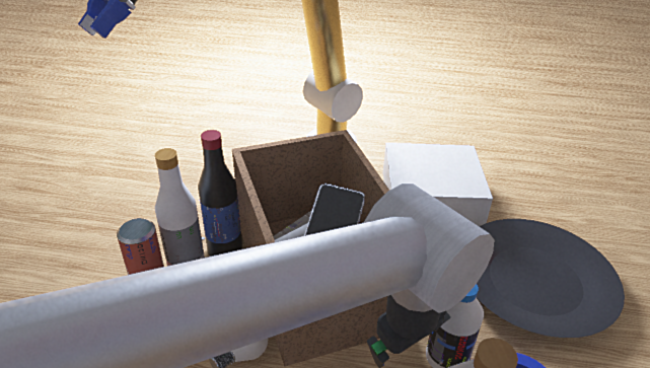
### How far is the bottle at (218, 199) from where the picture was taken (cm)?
81.6

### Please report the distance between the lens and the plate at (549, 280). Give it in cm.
87.3

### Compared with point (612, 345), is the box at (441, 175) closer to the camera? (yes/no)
No

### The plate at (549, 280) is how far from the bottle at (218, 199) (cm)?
55.1

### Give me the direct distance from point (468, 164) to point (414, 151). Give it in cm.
10.7

